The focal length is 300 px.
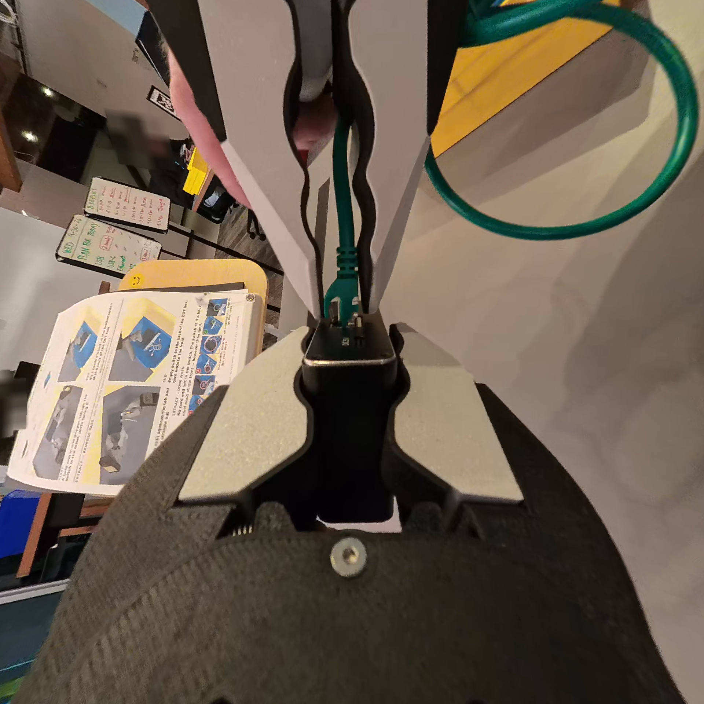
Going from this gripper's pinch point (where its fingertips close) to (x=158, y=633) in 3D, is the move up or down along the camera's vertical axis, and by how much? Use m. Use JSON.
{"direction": "down", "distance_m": 0.050}

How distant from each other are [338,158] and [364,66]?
0.103ft

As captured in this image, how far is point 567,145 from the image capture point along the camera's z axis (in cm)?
29.8

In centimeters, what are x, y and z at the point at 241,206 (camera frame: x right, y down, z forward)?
(-156.8, -206.2, 418.9)

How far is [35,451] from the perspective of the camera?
0.428 m

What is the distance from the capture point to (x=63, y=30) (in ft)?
15.226

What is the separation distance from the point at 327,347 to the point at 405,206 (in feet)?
0.196

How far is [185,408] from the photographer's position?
39.5 centimetres

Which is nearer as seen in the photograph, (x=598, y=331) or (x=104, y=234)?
(x=598, y=331)

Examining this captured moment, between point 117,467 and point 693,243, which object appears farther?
point 117,467

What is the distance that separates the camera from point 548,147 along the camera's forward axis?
1.023ft

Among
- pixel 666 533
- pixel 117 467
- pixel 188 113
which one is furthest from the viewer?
pixel 117 467

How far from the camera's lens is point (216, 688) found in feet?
0.121

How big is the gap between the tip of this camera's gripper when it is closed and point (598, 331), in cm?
23.4

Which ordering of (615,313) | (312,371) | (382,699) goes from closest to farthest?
(382,699)
(312,371)
(615,313)

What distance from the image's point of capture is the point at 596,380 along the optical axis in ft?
0.803

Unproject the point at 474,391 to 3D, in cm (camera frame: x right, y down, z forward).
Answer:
(3.7, 1.2, 8.9)

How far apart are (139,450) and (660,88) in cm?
65.4

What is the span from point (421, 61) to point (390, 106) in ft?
0.052

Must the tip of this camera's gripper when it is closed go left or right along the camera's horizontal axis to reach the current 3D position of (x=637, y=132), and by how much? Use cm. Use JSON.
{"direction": "right", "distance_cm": 24.7}

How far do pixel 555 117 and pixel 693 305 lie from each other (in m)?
0.240

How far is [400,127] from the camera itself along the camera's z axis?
97 millimetres

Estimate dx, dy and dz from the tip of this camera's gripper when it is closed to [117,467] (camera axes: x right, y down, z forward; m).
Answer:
(-0.302, 0.159, 0.238)

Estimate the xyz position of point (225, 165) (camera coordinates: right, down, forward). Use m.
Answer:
(-0.050, -0.074, 0.117)

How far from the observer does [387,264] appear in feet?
0.372

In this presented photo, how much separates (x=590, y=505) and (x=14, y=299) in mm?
5037

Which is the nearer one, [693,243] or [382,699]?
[382,699]
